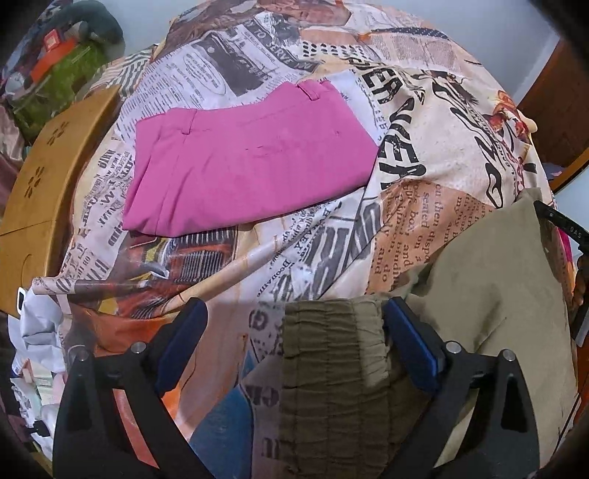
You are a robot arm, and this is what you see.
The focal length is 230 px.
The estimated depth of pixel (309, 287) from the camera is 6 inches.
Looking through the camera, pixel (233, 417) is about 4 inches away.
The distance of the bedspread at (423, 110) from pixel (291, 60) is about 10 inches.
